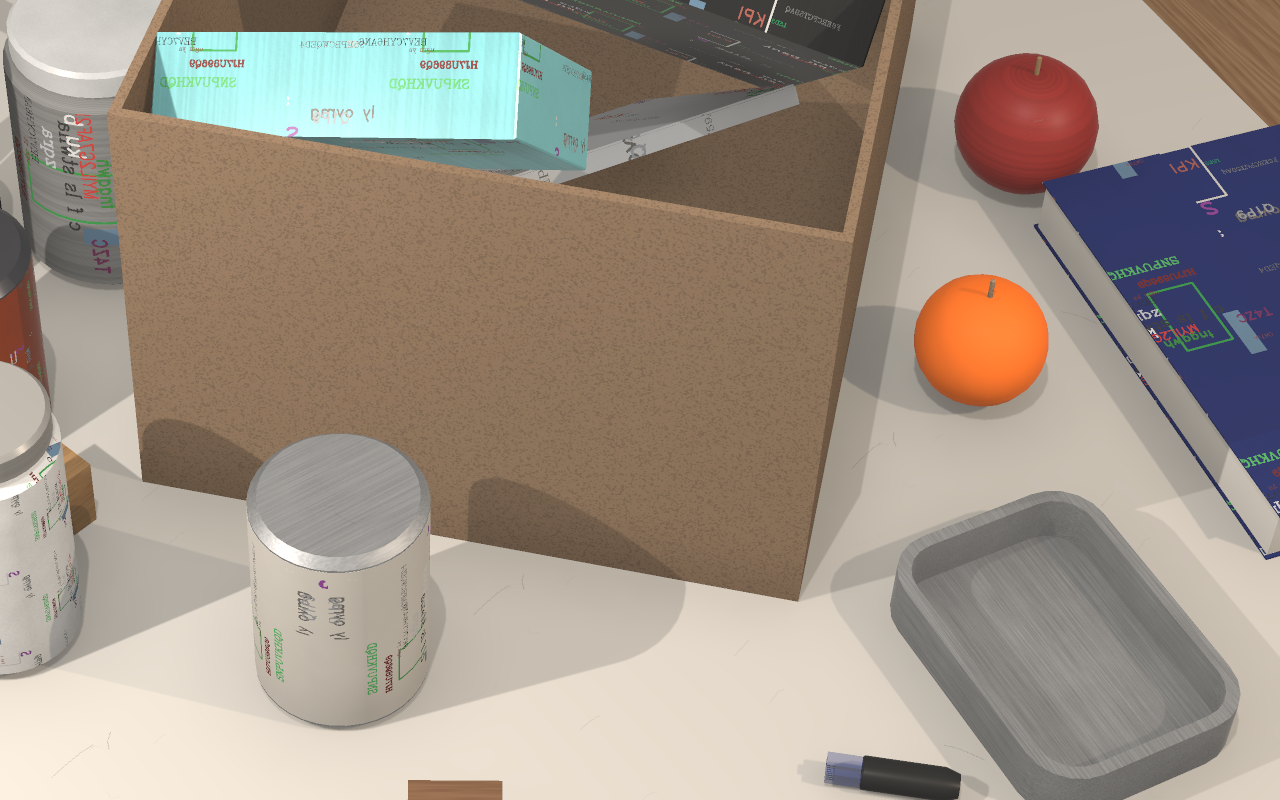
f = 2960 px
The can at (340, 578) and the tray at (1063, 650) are 1.1 feet apart.
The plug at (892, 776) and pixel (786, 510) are 0.4 feet apart.
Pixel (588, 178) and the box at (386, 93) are 1.0 feet apart.
